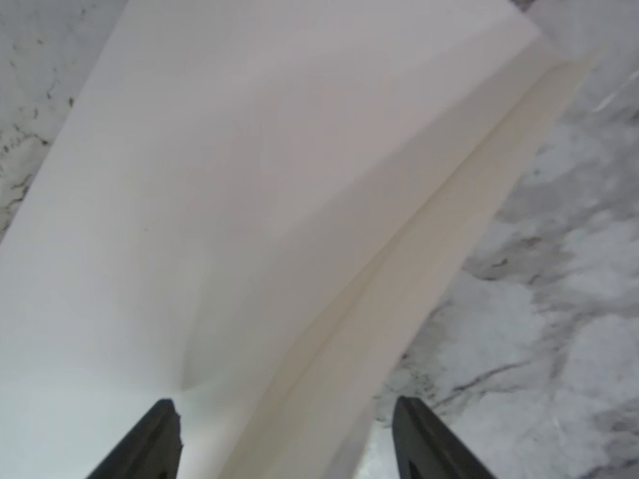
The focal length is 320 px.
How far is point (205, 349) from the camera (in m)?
0.106
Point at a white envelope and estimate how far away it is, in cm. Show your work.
Location: (240, 176)
Edges: (59, 134), (414, 335)
Size in pixels = √((414 − 59)² + (335 − 134)²) = 408 px
True size ≈ 12.4 cm
Distance from the camera = focal length × true size ÷ size in pixels = 320 × 12.4 ÷ 408 = 9.7 cm
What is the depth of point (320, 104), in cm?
9.4
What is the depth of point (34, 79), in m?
0.094
